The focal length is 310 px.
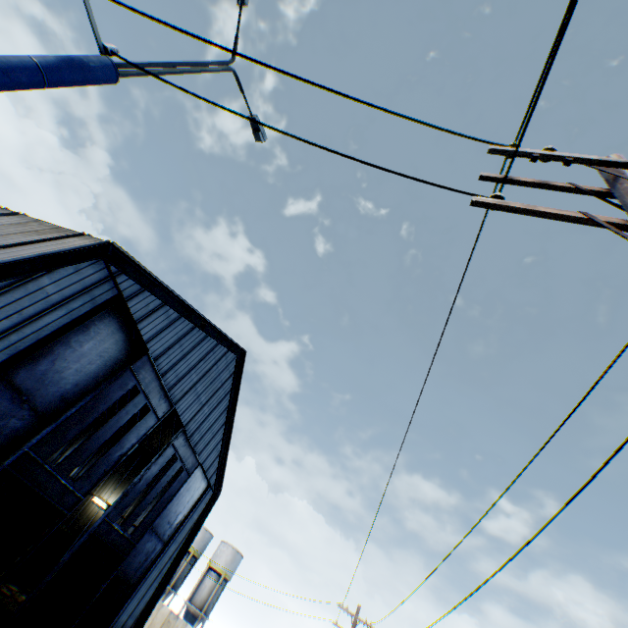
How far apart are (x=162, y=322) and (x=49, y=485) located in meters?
7.81

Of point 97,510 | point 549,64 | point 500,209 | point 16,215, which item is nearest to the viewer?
point 549,64

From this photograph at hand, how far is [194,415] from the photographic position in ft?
67.2

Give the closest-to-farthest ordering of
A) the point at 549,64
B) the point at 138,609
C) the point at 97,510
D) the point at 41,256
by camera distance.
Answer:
the point at 549,64 → the point at 41,256 → the point at 138,609 → the point at 97,510

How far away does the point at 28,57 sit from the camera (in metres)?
2.56

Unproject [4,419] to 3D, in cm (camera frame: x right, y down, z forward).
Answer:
(-1096, 373, 1112)

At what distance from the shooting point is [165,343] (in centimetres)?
1628

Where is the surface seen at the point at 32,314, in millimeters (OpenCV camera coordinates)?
(-9408, 16, 10508)

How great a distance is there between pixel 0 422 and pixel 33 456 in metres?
1.80

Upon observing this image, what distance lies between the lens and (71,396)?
515 inches

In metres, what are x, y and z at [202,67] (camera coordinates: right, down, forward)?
(-1.45, -3.21, 4.08)

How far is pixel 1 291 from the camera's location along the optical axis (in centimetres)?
959

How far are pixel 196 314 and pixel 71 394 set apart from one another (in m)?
6.65

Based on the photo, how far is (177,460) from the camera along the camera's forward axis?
19.9 m

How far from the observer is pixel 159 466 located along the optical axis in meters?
18.5

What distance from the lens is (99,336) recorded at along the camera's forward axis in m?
13.4

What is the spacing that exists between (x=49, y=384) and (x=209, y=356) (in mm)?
8651

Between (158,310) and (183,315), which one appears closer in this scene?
(158,310)

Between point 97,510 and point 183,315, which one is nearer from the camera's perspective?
point 183,315

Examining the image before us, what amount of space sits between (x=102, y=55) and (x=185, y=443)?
21238 millimetres

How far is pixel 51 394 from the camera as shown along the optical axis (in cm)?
1234

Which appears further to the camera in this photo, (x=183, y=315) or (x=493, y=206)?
(x=183, y=315)

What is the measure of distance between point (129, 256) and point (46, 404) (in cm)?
660
